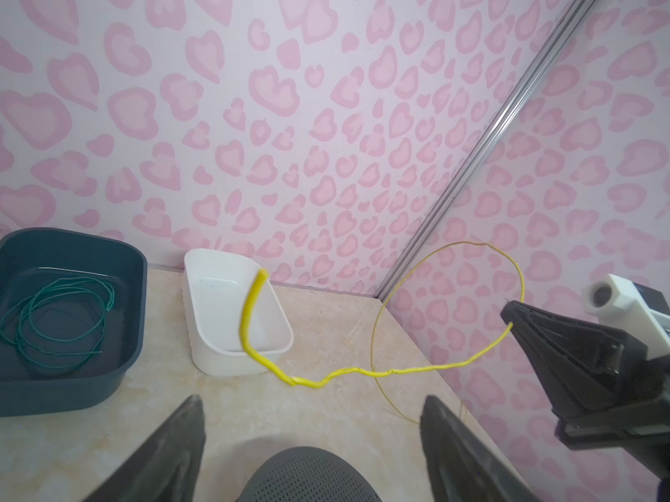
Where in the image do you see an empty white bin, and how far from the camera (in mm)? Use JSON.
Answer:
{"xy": [223, 299], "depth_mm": 545}

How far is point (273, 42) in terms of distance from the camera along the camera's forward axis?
46.5cm

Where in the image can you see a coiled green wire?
(57, 331)

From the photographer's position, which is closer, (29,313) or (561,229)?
(29,313)

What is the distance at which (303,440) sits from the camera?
0.41m

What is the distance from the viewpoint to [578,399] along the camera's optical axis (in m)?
0.22

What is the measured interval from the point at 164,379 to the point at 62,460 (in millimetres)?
122

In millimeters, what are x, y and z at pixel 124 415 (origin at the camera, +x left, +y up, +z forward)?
(246, -179, 307)

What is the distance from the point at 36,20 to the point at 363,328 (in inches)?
30.50

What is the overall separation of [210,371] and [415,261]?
72.8 centimetres

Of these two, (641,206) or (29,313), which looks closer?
(29,313)

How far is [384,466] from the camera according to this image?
45.6 centimetres

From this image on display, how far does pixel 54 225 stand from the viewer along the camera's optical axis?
0.43m

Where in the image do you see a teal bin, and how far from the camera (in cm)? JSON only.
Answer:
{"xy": [27, 391], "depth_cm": 23.2}

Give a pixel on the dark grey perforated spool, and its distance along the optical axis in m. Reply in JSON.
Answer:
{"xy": [306, 474], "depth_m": 0.307}

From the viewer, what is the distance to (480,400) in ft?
2.51

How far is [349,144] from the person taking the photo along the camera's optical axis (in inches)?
25.26

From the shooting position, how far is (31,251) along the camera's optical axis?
35.6cm

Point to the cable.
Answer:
(353, 371)

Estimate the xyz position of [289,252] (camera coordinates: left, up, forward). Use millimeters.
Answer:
(120, -5, 714)

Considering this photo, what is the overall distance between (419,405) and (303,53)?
27.49 inches
